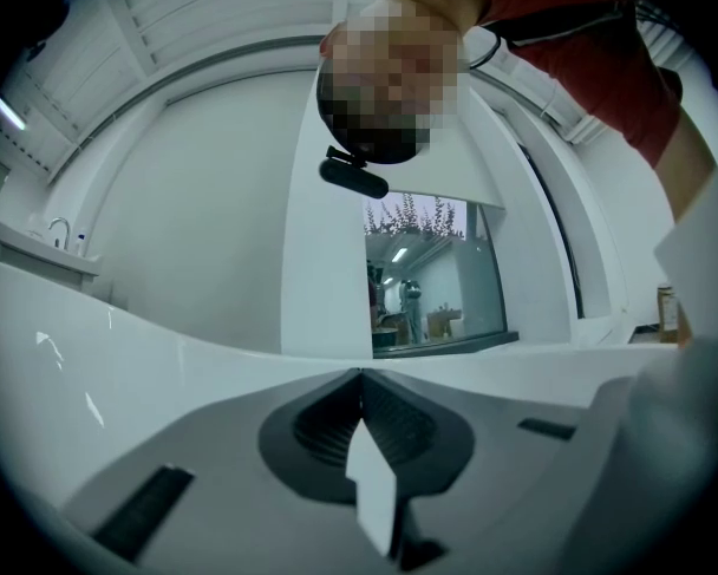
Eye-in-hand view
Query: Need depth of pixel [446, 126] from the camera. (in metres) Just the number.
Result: 0.829
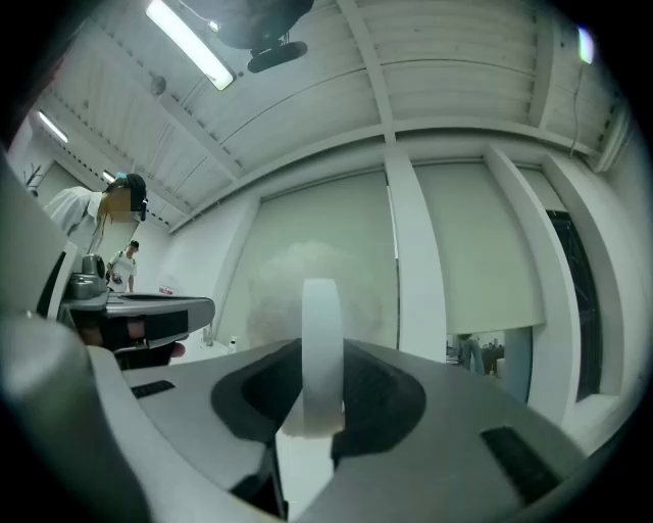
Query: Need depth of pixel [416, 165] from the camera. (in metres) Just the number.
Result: 1.222
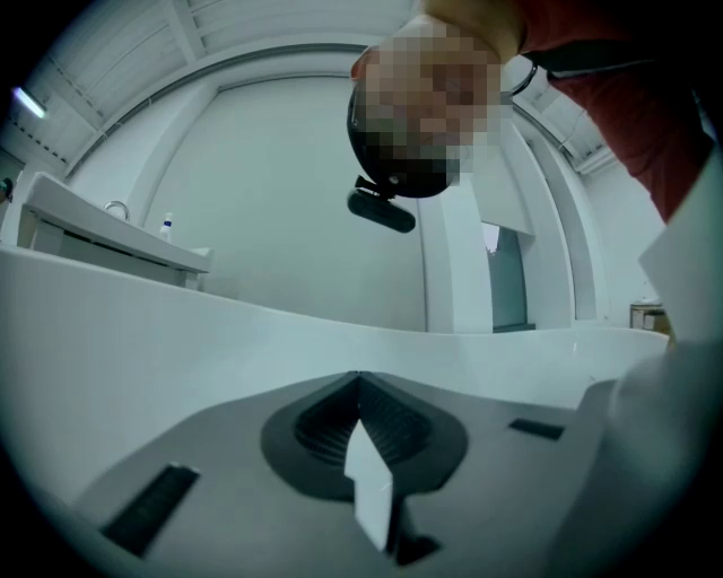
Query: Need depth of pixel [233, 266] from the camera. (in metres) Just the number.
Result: 0.604
